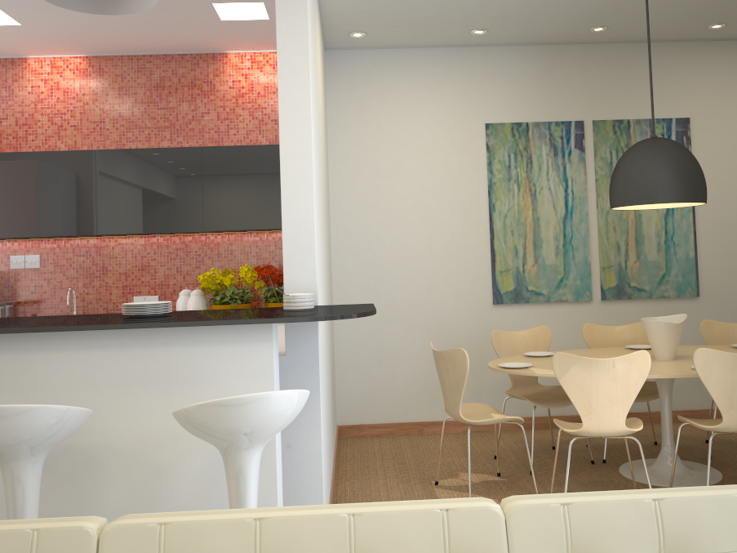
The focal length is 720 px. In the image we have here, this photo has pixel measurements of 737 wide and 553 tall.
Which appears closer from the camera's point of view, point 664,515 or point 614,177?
point 664,515

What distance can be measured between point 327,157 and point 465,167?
1.15 meters

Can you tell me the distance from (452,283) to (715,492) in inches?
178

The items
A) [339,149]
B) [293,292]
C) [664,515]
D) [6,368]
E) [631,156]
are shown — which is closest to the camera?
[664,515]

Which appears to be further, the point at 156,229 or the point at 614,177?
the point at 156,229

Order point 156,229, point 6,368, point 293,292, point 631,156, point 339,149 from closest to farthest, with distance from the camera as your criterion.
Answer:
point 6,368 < point 293,292 < point 631,156 < point 156,229 < point 339,149

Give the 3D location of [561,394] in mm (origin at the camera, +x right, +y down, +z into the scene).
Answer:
(1336, 817, 5052)

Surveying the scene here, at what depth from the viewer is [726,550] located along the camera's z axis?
1428mm

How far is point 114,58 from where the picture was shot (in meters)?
5.87

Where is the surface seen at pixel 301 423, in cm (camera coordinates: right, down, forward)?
(-32, 69, 347)

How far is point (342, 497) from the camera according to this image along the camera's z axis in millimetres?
4463

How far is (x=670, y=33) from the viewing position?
579 cm

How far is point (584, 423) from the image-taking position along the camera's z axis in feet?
12.7

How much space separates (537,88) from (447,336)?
2204 millimetres

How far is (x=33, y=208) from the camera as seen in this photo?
18.2ft

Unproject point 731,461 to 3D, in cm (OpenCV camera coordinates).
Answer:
(242, 123, 487)

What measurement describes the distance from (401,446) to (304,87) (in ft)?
10.3

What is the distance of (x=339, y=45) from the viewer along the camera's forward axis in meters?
5.82

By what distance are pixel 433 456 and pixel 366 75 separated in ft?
10.1

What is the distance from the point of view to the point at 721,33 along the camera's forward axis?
19.0 feet

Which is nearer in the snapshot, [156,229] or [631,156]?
[631,156]

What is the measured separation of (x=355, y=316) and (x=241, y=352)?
18.2 inches

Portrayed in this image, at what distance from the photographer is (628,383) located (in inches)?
150
